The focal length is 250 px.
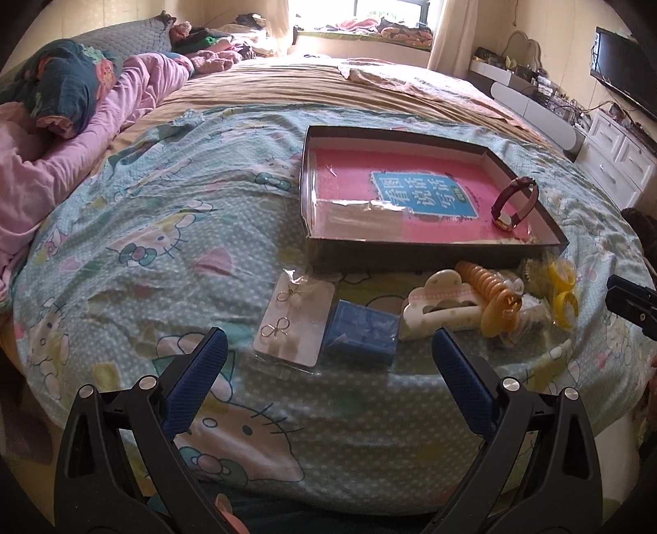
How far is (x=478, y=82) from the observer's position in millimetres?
1769

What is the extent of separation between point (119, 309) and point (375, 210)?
24.6cm

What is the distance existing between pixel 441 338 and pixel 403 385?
51 mm

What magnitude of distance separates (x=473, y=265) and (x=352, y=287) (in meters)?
0.10

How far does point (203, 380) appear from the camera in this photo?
0.08 meters

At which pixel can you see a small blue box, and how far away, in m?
(361, 331), 0.144 m

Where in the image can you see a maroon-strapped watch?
[515, 203]

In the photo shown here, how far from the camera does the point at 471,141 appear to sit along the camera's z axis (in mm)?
432

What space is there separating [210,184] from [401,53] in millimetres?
2873

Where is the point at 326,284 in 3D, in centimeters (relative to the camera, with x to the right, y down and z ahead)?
(-0.1, 1.6, 18.3)

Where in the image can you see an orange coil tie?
[495,298]

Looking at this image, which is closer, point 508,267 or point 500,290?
point 500,290

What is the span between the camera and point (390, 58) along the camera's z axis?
79.11 inches

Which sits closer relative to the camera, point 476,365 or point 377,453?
point 476,365

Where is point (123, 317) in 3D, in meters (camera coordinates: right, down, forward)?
(-0.171, 0.046, 0.157)

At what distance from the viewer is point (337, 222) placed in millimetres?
219

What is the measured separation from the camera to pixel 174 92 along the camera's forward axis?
74.3 cm

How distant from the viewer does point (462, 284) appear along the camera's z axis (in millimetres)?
170

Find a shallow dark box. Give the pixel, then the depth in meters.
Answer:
(435, 257), 0.189 meters

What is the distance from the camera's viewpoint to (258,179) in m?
0.28
